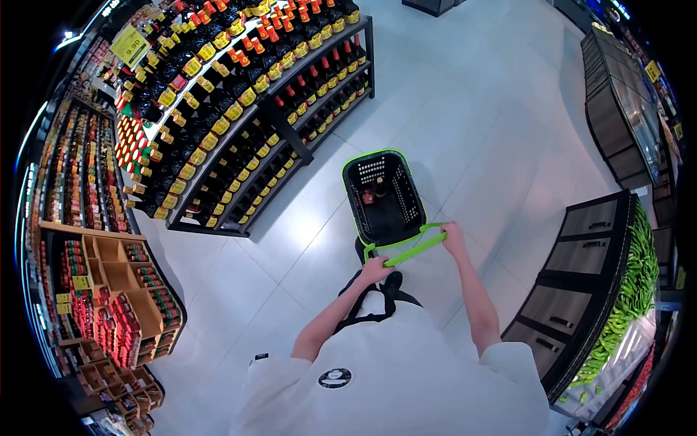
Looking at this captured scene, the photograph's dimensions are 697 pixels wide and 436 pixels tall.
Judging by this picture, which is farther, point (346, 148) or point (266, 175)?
point (346, 148)

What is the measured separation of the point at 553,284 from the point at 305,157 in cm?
235.5

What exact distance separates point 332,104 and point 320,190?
0.658 meters

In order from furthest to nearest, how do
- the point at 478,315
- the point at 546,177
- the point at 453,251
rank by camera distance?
the point at 546,177
the point at 453,251
the point at 478,315

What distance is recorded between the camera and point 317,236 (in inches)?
64.24

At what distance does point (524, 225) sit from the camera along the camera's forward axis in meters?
1.557

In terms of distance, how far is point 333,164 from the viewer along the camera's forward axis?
1.711 meters

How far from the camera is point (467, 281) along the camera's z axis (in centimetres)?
50.9

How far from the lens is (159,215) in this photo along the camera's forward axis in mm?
773

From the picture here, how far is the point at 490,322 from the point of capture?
39.5 cm

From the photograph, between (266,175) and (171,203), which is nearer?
(171,203)

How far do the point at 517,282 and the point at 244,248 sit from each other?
2.401 metres

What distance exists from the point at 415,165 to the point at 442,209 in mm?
495

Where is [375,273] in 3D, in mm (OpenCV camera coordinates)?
(62, 171, 628)

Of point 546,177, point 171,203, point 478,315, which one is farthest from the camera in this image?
point 546,177

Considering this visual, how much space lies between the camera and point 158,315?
1288 mm

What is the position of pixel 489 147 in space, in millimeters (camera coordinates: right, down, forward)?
(1249, -621, 1719)

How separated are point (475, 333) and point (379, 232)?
3.644 feet

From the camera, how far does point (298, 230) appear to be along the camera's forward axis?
162.3 cm

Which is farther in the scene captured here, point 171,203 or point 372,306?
point 171,203

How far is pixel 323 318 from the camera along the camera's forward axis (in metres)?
0.460

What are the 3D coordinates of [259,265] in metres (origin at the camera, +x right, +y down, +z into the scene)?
(-0.761, 0.409, 1.642)

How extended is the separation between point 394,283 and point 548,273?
144.3 centimetres
